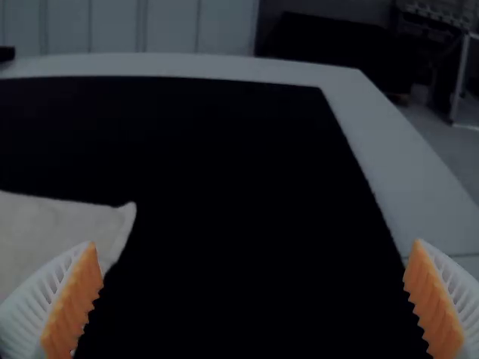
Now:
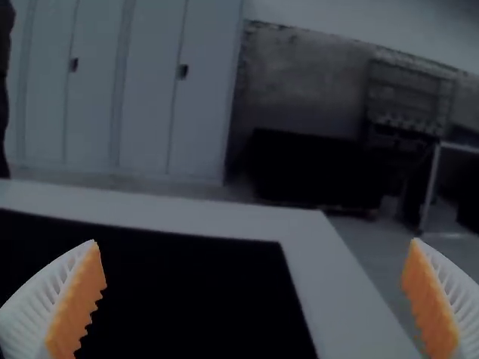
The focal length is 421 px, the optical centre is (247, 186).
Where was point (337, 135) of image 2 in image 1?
[366, 22]
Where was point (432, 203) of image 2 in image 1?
[461, 96]
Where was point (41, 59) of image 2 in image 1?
out of view
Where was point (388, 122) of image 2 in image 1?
[417, 11]
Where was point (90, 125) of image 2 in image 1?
[115, 16]
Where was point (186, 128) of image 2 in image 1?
[214, 12]
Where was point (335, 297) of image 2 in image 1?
[383, 139]
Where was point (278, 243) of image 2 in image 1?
[319, 89]
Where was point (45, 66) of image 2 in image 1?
out of view
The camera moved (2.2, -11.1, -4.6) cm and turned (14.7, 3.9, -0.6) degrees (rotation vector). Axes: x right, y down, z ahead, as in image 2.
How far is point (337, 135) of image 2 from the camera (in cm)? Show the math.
In image 1: (366, 22)
Lens distortion: too large to triangulate
Depth ~ 412.2 cm
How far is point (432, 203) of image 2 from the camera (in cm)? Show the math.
In image 1: (461, 96)
Lens distortion: too large to triangulate
Depth ~ 404.1 cm
